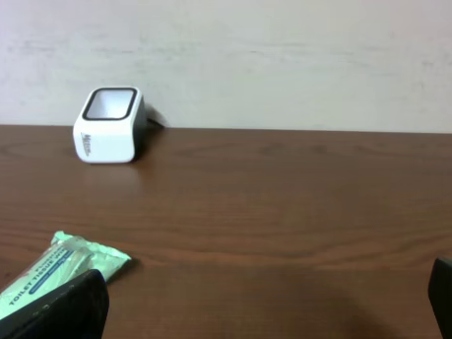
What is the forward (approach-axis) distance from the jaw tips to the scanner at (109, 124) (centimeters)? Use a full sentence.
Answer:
Projected onto the approach axis, the distance from the fingertips to the scanner at (109, 124) comes to 37.8 cm.
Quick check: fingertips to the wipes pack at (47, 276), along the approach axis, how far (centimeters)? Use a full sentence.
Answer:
Depth-wise, along the approach, the wipes pack at (47, 276) lies in front of the fingers by 12.5 cm.
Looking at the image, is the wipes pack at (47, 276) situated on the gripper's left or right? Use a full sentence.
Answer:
With respect to the fingers, the wipes pack at (47, 276) is located on the left.
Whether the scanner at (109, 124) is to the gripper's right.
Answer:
no
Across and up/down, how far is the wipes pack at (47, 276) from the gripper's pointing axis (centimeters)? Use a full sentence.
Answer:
The in-plane displacement from the gripper axis to the wipes pack at (47, 276) amounts to 17.2 cm to the left and 10.8 cm down.
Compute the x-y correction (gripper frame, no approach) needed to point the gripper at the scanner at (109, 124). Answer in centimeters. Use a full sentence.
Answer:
In the gripper's frame, pointing the fingers straight at the scanner at (109, 124) calls for a shift of 22.2 cm to the left and 5.3 cm down.
